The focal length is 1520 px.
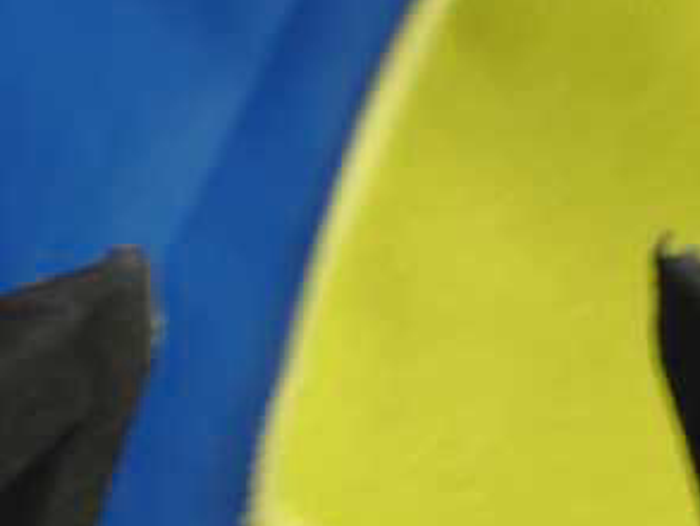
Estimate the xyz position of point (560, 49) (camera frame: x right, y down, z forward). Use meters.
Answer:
(0.044, -0.044, 0.315)

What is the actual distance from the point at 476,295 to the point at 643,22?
7.5 centimetres

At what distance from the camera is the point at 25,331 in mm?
130

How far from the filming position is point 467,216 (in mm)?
295

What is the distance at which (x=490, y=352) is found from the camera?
0.282 meters

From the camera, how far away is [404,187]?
299 millimetres

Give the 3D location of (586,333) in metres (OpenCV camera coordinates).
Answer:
(0.044, 0.013, 0.284)

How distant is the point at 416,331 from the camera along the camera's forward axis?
0.284 metres

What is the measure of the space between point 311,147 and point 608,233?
6.1cm

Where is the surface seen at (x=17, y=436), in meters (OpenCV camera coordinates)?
(-0.027, 0.014, 0.124)

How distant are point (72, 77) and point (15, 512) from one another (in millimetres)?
182

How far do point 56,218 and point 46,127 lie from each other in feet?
0.068

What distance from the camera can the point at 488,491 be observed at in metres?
0.270

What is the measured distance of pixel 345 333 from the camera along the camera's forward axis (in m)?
0.284

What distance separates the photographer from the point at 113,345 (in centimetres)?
15.0

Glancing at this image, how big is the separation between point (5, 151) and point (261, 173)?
50mm

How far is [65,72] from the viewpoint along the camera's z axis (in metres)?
0.308

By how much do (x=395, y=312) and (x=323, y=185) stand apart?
0.031 m
